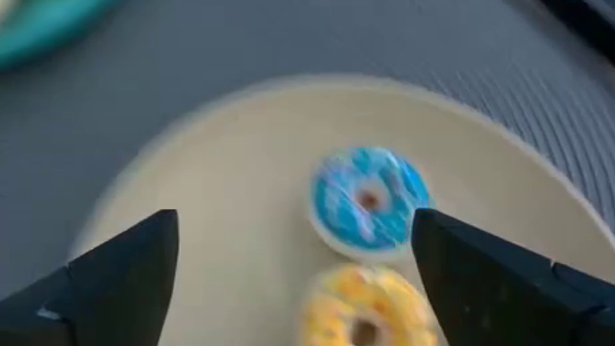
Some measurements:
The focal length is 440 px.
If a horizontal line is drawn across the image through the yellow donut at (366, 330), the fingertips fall above it.
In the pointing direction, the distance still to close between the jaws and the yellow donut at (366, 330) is 2.7 centimeters.
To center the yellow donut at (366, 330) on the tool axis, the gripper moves 2.6 centimeters right and 5.6 centimeters down.
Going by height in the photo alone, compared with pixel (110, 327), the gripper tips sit higher.
